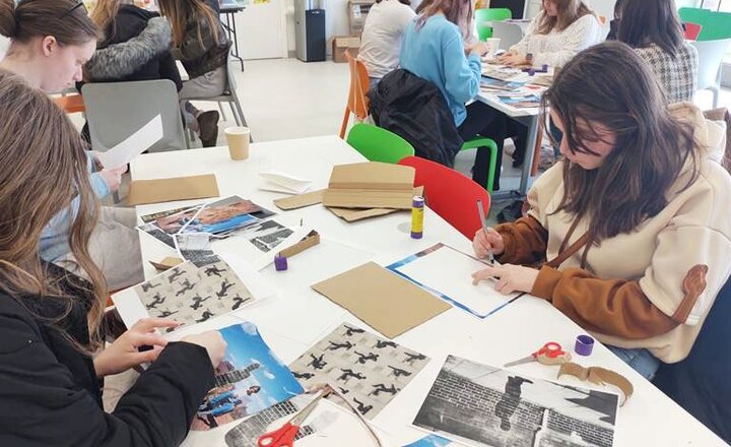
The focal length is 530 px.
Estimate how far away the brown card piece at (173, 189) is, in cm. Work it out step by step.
Edges: (127, 193), (218, 185)
Physical span ≈ 28.8 cm
Apparent span = √((218 - 127)² + (193 - 185)²) = 91 px
Depth = focal length × physical span / apparent span = 530 × 28.8 / 91 = 167.7 cm
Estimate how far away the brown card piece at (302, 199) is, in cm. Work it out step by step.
Edges: (274, 204), (323, 194)
Physical span ≈ 15.4 cm
Apparent span = √((323 - 274)² + (204 - 194)²) = 50 px
Depth = focal length × physical span / apparent span = 530 × 15.4 / 50 = 163.2 cm
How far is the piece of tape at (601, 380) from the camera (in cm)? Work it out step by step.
Edges: (560, 364), (633, 393)
Physical span ≈ 13.6 cm
Apparent span = √((633 - 560)² + (393 - 364)²) = 79 px
Depth = focal length × physical span / apparent span = 530 × 13.6 / 79 = 91.2 cm
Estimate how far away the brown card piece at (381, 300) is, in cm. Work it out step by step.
Edges: (311, 287), (450, 307)
Physical span ≈ 30.1 cm
Apparent span = √((450 - 311)² + (307 - 287)²) = 140 px
Depth = focal length × physical span / apparent span = 530 × 30.1 / 140 = 114.0 cm
